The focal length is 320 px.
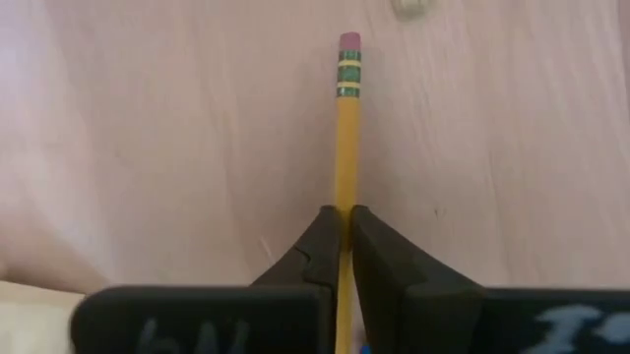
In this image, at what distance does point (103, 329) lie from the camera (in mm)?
36

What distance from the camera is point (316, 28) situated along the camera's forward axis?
11.1 centimetres

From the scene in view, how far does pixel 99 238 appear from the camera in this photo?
0.122m

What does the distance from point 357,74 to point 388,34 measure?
0.062 ft

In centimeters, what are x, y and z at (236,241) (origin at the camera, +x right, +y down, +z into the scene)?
(-2.8, 2.4, 11.9)

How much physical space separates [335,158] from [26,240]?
4.83 inches

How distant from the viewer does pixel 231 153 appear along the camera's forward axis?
0.382 ft

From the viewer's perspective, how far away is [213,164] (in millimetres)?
117

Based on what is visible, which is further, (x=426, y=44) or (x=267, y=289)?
(x=426, y=44)

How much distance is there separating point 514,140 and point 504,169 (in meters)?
0.011

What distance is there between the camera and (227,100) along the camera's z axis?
11.4 centimetres

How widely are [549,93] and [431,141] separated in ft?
0.141

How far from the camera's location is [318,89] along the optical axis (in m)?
0.113

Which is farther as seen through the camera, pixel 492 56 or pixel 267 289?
pixel 492 56

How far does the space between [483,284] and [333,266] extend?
0.079 m

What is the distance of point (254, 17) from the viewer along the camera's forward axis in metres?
0.111

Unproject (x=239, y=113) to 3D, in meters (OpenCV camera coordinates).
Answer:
(-0.026, -0.023, 0.115)

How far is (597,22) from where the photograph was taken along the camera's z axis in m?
0.107

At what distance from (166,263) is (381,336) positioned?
85 mm

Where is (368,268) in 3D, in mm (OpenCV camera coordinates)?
(14, 24, 83)
